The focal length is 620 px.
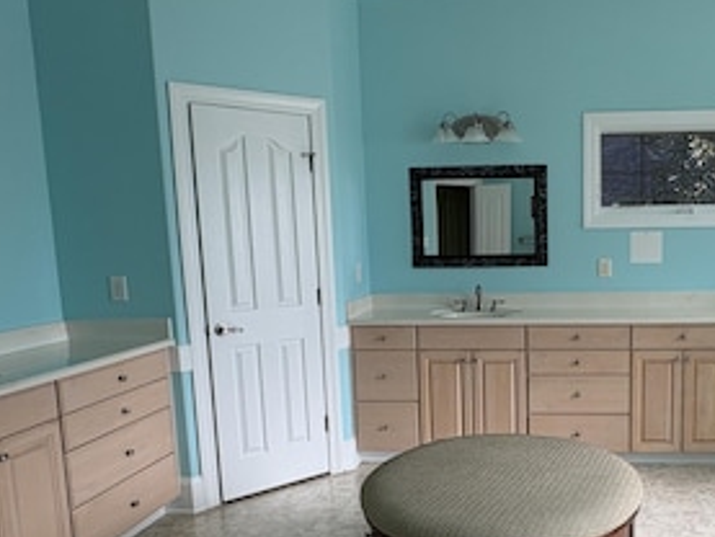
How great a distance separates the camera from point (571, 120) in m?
3.64

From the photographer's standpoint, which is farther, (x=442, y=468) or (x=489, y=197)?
(x=489, y=197)

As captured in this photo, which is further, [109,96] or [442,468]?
[109,96]

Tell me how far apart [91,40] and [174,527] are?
7.33ft

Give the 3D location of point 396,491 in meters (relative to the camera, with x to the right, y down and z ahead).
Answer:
(0.15, 0.74, 2.04)

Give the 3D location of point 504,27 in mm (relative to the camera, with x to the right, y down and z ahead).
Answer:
(926, -1440, 3754)

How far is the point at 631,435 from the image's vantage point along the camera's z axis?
10.4ft

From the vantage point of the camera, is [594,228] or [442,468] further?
[594,228]

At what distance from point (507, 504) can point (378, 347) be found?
6.00 feet

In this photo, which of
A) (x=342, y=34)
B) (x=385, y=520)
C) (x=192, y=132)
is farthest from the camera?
(x=342, y=34)

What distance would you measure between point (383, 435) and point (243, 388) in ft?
2.81

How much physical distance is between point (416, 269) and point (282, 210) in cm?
99

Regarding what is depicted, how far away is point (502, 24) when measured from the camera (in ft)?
12.3

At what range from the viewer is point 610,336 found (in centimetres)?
319

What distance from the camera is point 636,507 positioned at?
178 centimetres

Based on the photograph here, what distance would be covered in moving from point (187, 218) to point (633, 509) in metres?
2.36

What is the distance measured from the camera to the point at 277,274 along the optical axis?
340cm

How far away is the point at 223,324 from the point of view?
10.8ft

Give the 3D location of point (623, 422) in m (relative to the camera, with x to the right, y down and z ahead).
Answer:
(1.50, 0.87, 3.19)

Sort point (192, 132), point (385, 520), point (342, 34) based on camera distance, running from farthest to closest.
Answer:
point (342, 34) → point (192, 132) → point (385, 520)

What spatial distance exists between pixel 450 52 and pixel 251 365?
2.15m

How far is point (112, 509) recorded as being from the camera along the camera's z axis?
288 cm

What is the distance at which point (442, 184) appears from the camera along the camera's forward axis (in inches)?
154
